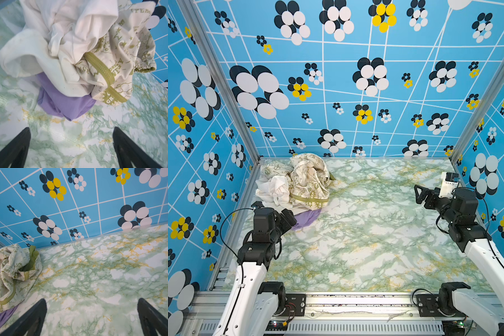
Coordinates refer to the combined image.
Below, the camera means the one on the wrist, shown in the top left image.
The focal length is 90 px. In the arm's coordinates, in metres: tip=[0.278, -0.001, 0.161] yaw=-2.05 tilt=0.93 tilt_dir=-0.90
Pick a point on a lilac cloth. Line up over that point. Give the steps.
Lilac cloth: pixel (66, 104)
Where the gripper would land: (38, 123)
Error right in the picture ≈ 0.046 m
Error up in the picture ≈ 0.037 m
Picture right, in the arm's axes = (cos(yaw), sin(yaw)) = (cos(-2.05), sin(-2.05)) = (-0.461, -0.887)
Picture up, in the arm's axes = (-sin(yaw), cos(yaw)) = (0.887, -0.461)
Move = error right * picture right + error up * picture up = 0.046 * (-0.461, -0.887) + 0.037 * (0.887, -0.461) = (0.012, -0.058) m
Goal = tip + move = (0.278, -0.001) + (0.012, -0.058) = (0.290, -0.059) m
Length of the move = sqrt(0.012^2 + (-0.058)^2) = 0.059 m
Lined up already (within 0.02 m)? 0.059 >= 0.02, so no
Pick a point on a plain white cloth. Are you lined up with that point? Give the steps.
Plain white cloth: pixel (62, 29)
Where the gripper would land: (38, 123)
Error right in the picture ≈ 0.001 m
Error up in the picture ≈ 0.153 m
Picture right, in the arm's axes = (cos(yaw), sin(yaw)) = (cos(-2.05), sin(-2.05)) = (-0.461, -0.887)
Picture up, in the arm's axes = (-sin(yaw), cos(yaw)) = (0.887, -0.461)
Move = error right * picture right + error up * picture up = 0.001 * (-0.461, -0.887) + 0.153 * (0.887, -0.461) = (0.135, -0.071) m
Goal = tip + move = (0.278, -0.001) + (0.135, -0.071) = (0.413, -0.072) m
Length of the move = sqrt(0.135^2 + (-0.071)^2) = 0.153 m
Lined up (within 0.02 m)? 0.153 >= 0.02, so no
